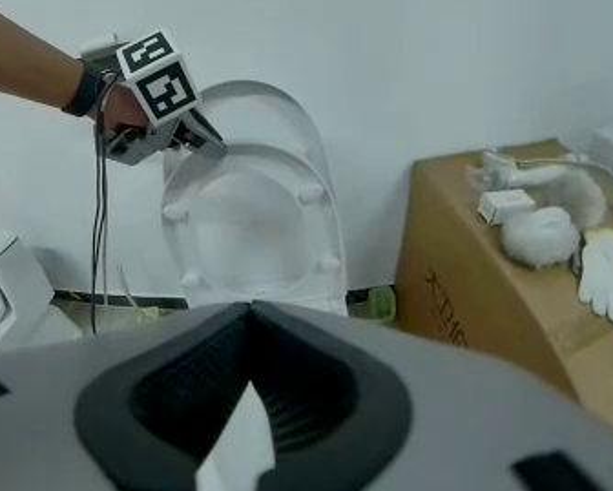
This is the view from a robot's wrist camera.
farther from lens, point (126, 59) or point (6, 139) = point (6, 139)
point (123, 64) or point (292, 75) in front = point (123, 64)
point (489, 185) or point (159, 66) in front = point (159, 66)
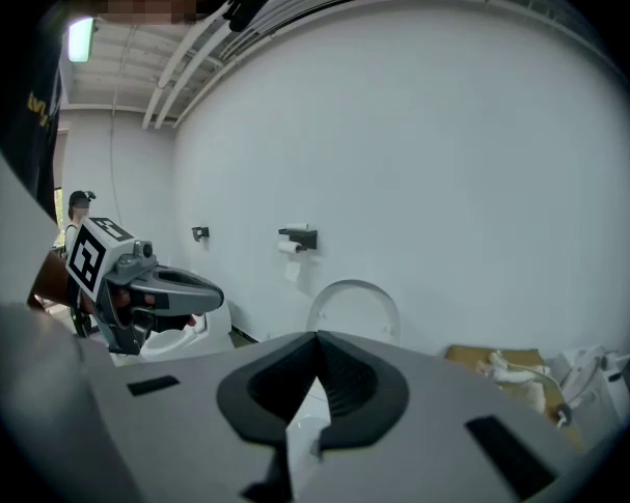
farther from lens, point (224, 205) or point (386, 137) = point (224, 205)
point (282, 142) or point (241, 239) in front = point (282, 142)
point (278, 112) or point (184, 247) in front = point (278, 112)
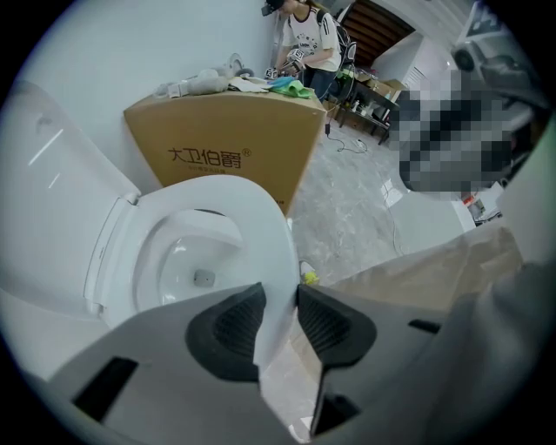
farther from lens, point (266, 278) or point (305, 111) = point (305, 111)
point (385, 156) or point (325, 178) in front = point (325, 178)
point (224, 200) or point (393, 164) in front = point (224, 200)
